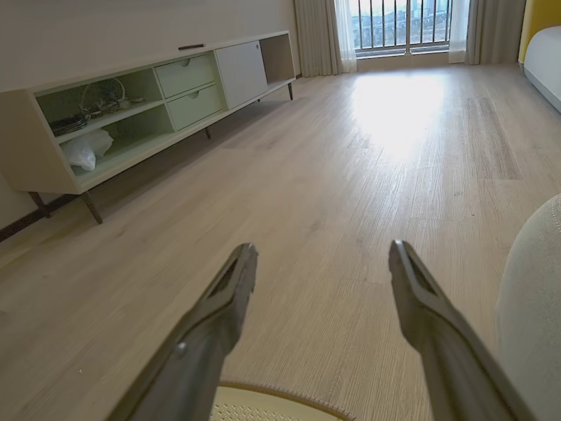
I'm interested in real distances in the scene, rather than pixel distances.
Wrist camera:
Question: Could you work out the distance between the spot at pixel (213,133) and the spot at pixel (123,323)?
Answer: Approximately 5.1 ft.

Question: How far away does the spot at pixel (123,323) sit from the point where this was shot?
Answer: Close to 2.8 ft.

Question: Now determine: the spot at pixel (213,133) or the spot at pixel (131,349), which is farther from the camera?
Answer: The spot at pixel (213,133).

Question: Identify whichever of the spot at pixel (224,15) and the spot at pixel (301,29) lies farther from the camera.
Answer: The spot at pixel (301,29), it's more distant.

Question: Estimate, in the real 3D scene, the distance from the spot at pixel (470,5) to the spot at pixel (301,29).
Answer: Best guess: 5.3 ft.

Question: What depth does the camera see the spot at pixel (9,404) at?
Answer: It's about 2.4 ft away.

